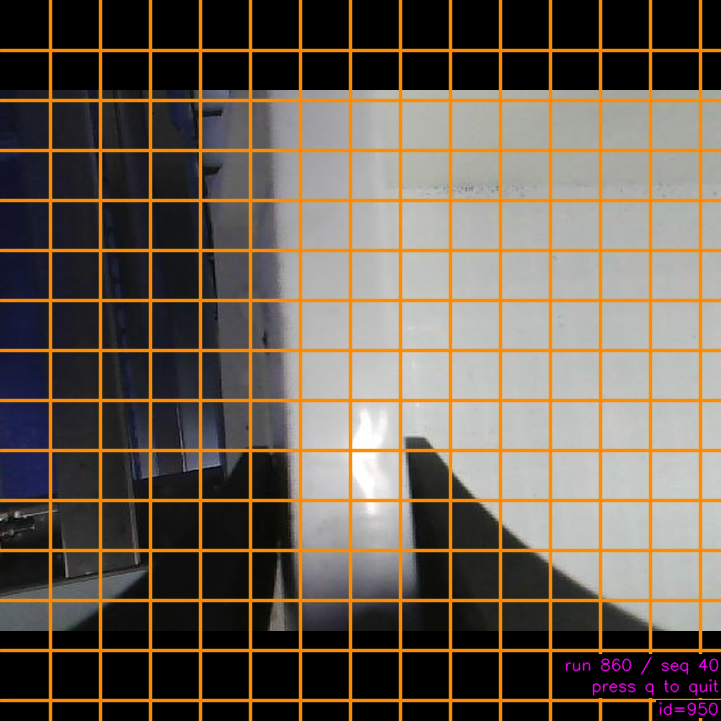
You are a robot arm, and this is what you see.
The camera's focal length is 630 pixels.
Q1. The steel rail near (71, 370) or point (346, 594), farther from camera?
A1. the steel rail near (71, 370)

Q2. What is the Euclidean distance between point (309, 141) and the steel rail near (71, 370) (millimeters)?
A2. ~274 mm

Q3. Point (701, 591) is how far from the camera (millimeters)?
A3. ~336 mm

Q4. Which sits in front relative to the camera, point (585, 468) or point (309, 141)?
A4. point (309, 141)

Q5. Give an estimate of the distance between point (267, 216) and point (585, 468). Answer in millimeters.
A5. ~276 mm

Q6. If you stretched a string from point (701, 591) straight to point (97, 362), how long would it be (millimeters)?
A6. ~328 mm

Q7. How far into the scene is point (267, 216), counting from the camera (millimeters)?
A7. ~93 mm

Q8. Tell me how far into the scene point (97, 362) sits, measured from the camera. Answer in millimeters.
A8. ~325 mm

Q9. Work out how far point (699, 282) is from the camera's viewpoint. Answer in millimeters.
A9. ~350 mm

